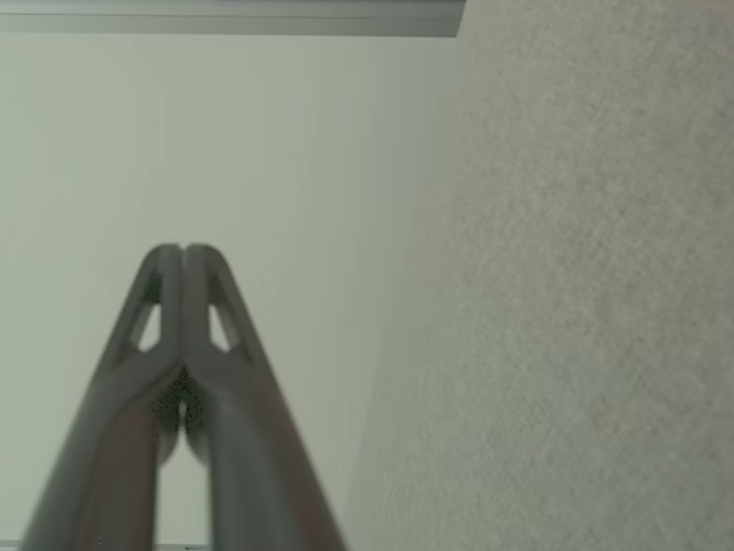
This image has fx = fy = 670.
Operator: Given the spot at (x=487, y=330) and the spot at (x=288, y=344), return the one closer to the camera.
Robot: The spot at (x=487, y=330).
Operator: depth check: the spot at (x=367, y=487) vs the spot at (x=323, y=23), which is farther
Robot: The spot at (x=323, y=23).
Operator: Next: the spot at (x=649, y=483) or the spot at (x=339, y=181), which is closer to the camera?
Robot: The spot at (x=649, y=483).
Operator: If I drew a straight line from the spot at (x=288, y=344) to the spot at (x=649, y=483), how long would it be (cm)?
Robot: Approximately 71.7 centimeters.
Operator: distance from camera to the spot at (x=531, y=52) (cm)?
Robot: Approximately 29.4 centimeters.
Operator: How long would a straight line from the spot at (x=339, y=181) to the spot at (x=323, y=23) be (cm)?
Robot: Approximately 18.5 centimeters.
